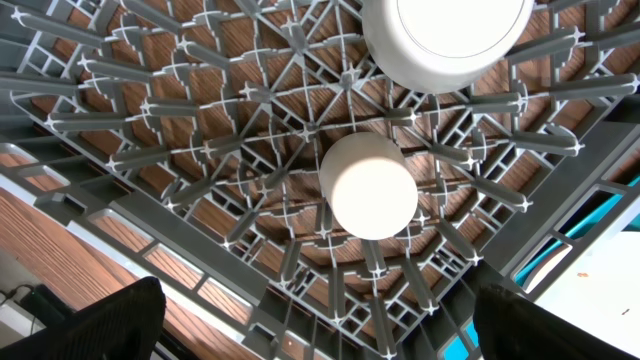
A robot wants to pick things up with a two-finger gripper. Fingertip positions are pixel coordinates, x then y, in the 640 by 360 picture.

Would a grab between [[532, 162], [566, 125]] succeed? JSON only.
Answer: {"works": true}

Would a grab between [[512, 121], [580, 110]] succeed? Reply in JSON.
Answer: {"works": false, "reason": "slips"}

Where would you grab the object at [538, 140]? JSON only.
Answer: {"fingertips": [[543, 119], [550, 164]]}

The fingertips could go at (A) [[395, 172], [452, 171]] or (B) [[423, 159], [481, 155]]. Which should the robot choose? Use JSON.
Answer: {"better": "B", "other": "finger_hits_object"}

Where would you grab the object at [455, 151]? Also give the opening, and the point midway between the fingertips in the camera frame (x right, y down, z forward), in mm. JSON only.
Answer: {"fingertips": [[446, 175], [449, 135]], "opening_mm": 33, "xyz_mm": [104, -21, 266]}

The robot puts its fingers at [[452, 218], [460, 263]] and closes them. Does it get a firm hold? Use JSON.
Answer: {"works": true}

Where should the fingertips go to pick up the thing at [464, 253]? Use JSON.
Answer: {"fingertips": [[423, 241], [490, 223]]}

